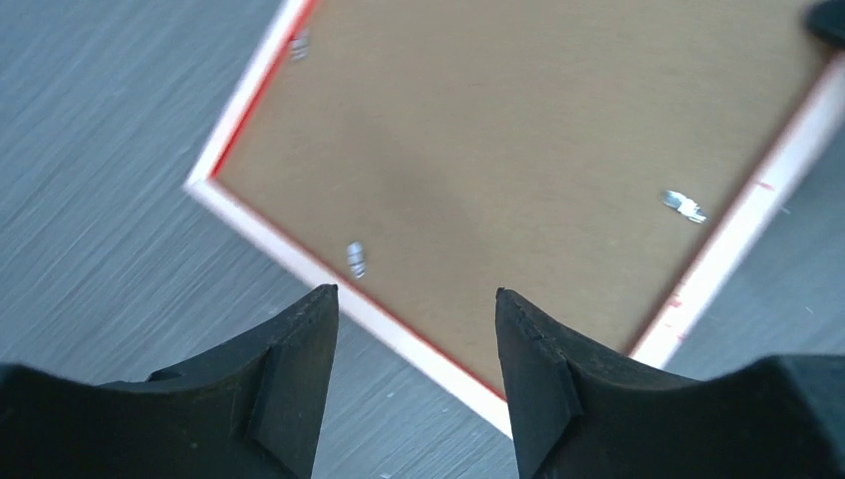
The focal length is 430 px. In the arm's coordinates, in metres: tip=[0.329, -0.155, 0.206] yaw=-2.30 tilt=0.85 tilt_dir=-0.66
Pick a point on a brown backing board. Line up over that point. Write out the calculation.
Brown backing board: at (473, 137)
Where the gripper would land: (437, 261)
Offset right in the image: about 0.026 m
Offset up in the image: about 0.088 m
Image right, in the arm's axes = (cos(yaw), sin(yaw)) = (cos(-2.30), sin(-2.30)) = (-0.666, -0.746)
Image up, in the arm's axes = (-sin(yaw), cos(yaw)) = (0.746, -0.666)
Move = offset right * image right + offset up * image up = 0.026 * (-0.666, -0.746) + 0.088 * (0.746, -0.666) = (0.048, -0.078) m
Goal = tip + move = (0.329, -0.155) + (0.048, -0.078) = (0.377, -0.233) m
Length of the move = sqrt(0.048^2 + (-0.078)^2) = 0.092 m
Already lined up (within 0.02 m)? 0.092 >= 0.02, so no
